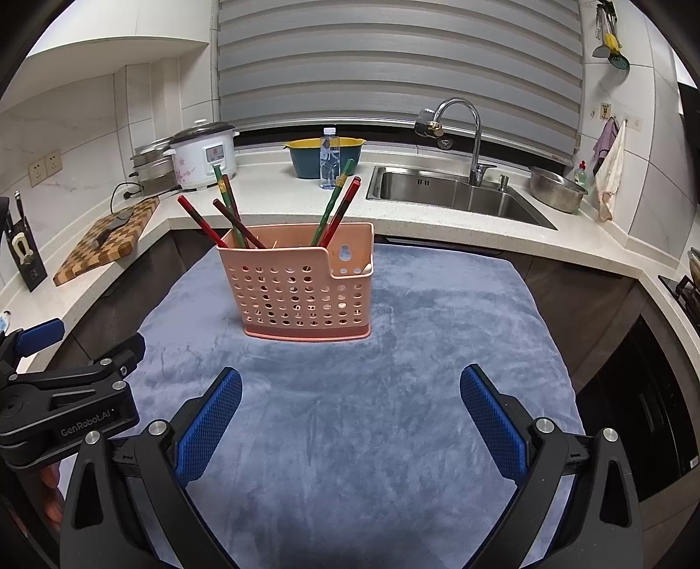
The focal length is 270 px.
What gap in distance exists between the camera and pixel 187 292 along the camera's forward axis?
1.469 ft

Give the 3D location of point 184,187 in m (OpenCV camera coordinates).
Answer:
(-0.605, -0.384, 0.792)

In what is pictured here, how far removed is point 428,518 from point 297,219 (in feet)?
1.967

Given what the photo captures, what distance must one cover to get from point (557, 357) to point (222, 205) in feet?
1.625

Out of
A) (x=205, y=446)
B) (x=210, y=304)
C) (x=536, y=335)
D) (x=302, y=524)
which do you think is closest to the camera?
(x=205, y=446)

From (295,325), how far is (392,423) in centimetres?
17.6

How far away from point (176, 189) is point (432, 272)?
927 millimetres

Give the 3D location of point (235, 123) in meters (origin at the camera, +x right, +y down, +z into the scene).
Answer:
(-0.536, -0.789, 0.987)

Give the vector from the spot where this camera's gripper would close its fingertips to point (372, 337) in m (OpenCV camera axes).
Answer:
(0.027, 0.023, 0.239)

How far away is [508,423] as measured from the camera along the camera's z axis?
7.2 centimetres

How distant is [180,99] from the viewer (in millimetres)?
856

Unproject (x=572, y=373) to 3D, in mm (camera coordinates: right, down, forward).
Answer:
(960, 344, 846)

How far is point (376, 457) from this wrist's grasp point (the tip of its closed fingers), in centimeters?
17.0

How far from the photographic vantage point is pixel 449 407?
0.278m

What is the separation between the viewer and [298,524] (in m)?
0.181

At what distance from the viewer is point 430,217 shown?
59.4 centimetres

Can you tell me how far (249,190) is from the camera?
756 millimetres

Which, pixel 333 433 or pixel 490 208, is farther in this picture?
pixel 490 208

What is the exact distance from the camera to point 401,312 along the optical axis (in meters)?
0.404

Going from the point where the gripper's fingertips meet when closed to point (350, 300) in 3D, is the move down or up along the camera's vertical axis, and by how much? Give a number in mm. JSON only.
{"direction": "up", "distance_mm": 29}

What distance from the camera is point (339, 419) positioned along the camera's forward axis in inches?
10.72

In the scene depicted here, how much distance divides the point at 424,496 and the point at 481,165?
1044mm

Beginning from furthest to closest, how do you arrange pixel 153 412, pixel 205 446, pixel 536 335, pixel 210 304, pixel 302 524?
pixel 210 304 → pixel 536 335 → pixel 153 412 → pixel 302 524 → pixel 205 446

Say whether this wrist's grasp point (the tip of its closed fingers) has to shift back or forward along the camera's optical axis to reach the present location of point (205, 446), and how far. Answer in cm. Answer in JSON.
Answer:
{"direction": "back", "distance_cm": 5.3}

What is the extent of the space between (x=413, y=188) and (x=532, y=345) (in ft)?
2.654

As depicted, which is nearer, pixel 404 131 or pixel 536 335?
pixel 536 335

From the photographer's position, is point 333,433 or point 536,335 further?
point 536,335
